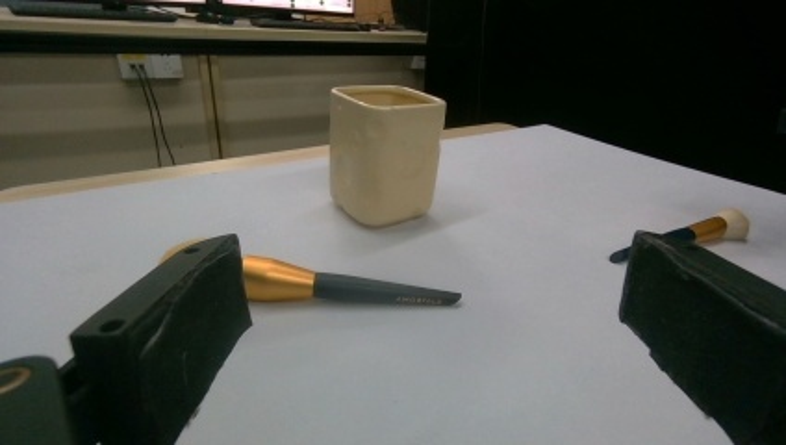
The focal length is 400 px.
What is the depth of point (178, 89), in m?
1.301
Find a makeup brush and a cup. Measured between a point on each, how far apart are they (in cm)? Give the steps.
Makeup brush: at (727, 227), depth ≈ 38.4 cm
Cup: at (386, 115), depth ≈ 30.7 cm
Gap across the image ≈ 33.8 cm
Depth gap = 38.4 − 30.7 = 7.7 cm
Straight-line distance = √(gap across the image² + depth gap²) = √(33.8² + 7.7²) = 34.7 cm
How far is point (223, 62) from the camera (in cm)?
136.7
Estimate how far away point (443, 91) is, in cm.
153.8
